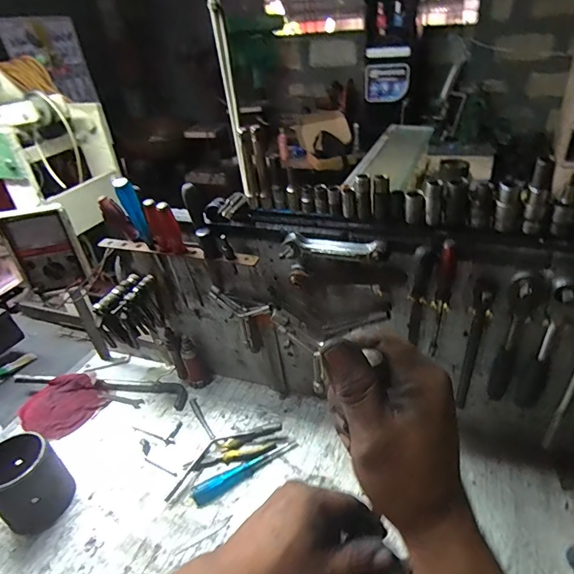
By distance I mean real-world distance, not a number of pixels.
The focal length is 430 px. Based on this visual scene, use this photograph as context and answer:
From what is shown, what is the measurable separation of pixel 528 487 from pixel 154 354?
32.62 inches

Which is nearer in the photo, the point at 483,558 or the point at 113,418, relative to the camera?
the point at 483,558

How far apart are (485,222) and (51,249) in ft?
2.604

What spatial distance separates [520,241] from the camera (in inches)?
21.57

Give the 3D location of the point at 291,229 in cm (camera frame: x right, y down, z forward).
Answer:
(0.9, -9.2, 68.8)

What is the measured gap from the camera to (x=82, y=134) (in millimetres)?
1412

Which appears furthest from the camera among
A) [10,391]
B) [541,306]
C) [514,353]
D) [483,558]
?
[10,391]

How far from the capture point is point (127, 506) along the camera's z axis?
748 millimetres

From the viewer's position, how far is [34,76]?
146.7 cm

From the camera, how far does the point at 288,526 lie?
1.098 feet

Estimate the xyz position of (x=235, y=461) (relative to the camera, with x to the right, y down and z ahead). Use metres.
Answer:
(-0.094, 0.322, 0.785)

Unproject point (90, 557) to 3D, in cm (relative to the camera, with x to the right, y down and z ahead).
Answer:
(-30.9, 42.7, 68.2)

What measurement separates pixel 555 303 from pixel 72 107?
1.436 metres

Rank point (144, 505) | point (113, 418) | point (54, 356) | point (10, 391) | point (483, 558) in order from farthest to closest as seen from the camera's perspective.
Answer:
point (54, 356), point (10, 391), point (113, 418), point (144, 505), point (483, 558)

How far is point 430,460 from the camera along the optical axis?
238 millimetres

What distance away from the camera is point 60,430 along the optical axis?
0.902 m

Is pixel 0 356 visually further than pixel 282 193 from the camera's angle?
Yes

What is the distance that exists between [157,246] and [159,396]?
0.369 meters

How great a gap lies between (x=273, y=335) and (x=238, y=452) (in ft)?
0.745

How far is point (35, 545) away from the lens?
708 mm

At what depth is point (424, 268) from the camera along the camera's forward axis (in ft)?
1.993

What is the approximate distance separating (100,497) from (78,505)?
3.6 centimetres
